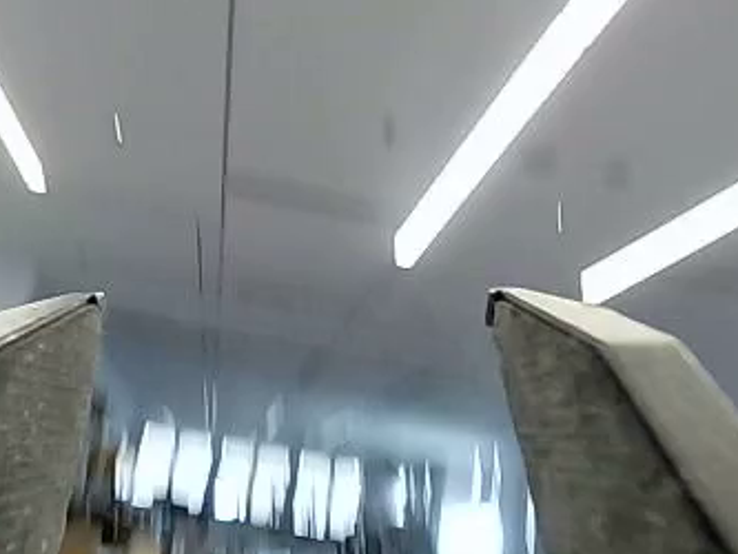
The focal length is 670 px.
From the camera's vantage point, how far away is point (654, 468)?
65 mm

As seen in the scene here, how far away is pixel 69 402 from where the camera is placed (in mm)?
85

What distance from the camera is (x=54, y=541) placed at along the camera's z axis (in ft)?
0.265

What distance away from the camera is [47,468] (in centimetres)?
7.7

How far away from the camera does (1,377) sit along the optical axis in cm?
6.7

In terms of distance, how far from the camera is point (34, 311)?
81 millimetres

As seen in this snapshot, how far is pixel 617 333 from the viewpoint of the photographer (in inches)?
2.97
